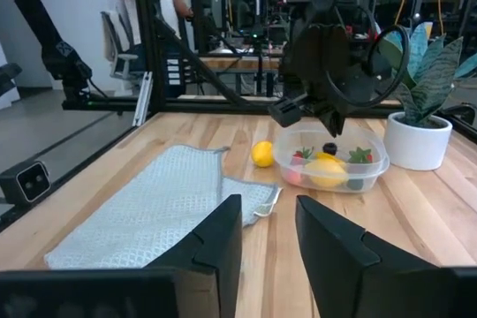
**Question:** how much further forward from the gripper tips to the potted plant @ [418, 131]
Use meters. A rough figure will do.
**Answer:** 0.34m

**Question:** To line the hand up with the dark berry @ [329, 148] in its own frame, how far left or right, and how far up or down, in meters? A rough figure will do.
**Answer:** right: 0.13m, then down: 0.10m

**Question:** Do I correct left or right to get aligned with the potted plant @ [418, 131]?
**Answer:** right

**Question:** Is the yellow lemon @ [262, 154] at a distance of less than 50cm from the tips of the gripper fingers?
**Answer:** yes

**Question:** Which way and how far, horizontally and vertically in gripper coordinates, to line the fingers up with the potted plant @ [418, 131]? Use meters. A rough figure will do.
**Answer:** right: 0.25m, then down: 0.06m

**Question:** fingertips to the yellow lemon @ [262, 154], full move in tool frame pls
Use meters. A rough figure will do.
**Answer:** right: 0.01m, then down: 0.10m, then forward: 0.34m

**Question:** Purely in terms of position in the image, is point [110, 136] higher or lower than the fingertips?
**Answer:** higher

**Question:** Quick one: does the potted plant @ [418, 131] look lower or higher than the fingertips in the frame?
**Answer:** higher

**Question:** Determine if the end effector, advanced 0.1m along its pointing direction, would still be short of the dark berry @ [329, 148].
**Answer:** yes

